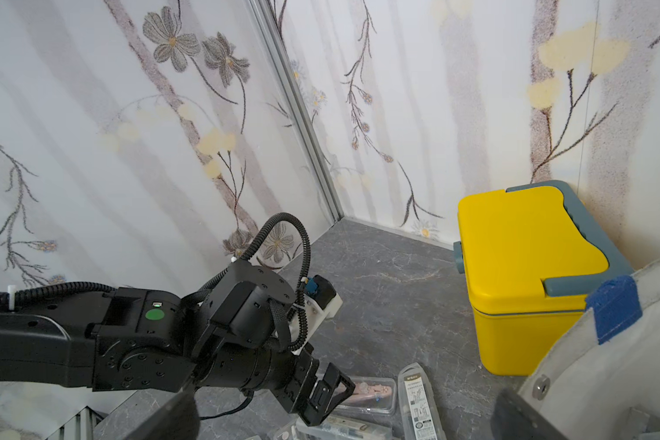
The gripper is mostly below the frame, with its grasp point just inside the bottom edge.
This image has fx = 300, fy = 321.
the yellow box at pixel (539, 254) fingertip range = 35.6 centimeters
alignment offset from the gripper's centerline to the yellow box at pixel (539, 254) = right: 23.8 centimeters and down: 8.3 centimeters
